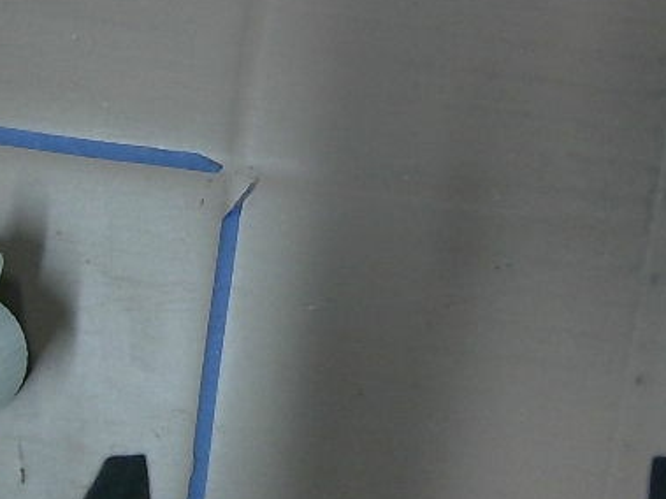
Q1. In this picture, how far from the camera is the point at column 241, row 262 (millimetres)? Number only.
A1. 467

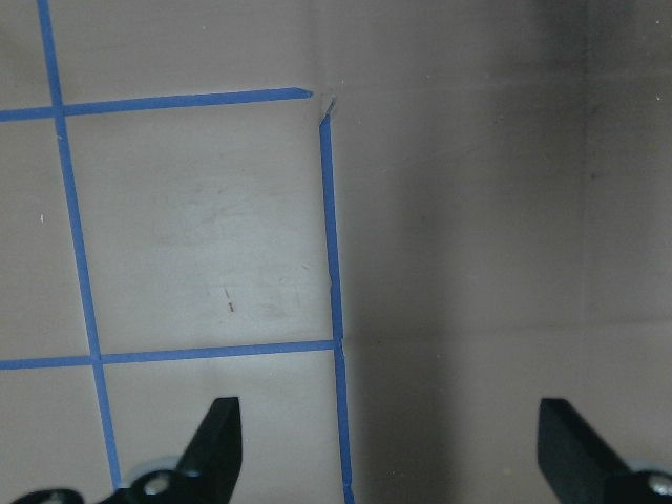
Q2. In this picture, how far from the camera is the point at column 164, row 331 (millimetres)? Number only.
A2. 477

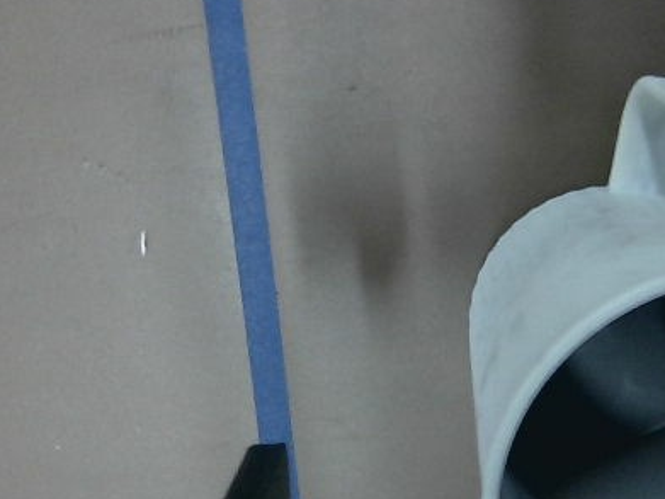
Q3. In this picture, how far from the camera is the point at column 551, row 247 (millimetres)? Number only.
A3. 169

